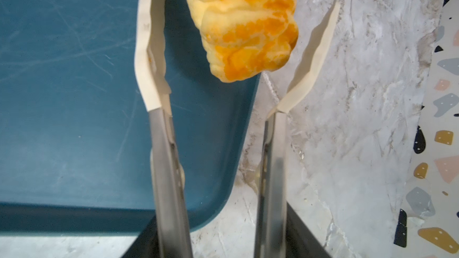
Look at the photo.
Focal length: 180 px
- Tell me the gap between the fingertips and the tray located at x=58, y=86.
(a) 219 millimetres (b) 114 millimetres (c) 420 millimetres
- b
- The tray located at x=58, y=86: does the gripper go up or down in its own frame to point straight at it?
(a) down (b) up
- b
